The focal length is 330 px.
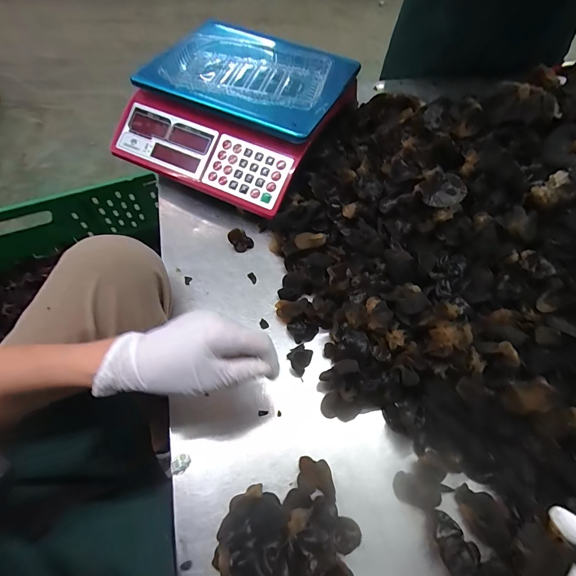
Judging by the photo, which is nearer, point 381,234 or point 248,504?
point 248,504

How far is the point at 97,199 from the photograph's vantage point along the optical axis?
0.702m

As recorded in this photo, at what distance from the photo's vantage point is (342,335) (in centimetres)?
37.2

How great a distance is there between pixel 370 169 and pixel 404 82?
0.372m

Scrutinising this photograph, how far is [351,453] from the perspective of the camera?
0.349 metres

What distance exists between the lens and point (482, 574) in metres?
0.288

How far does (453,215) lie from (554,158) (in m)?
0.115

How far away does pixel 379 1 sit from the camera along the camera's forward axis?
86.82 inches

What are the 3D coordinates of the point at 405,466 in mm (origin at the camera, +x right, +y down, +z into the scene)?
(120, 184, 343)

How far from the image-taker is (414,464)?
0.342m

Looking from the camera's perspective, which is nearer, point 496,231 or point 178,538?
point 178,538

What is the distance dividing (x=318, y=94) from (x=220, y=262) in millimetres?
273

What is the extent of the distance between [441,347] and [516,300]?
0.103 meters

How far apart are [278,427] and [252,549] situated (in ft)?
0.349

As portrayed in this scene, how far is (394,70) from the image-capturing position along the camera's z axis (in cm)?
73.5

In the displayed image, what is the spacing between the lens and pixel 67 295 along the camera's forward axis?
1.071 ft

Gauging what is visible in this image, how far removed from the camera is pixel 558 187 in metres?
0.334

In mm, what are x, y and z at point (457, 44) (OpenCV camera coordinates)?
(322, -464, 636)

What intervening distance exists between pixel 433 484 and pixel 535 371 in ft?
0.489

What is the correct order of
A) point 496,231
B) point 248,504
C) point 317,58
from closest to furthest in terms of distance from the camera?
point 248,504, point 496,231, point 317,58

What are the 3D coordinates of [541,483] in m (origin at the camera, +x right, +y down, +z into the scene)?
(0.245, 0.189, 0.323)

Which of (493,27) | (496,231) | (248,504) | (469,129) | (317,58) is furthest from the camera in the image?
(493,27)
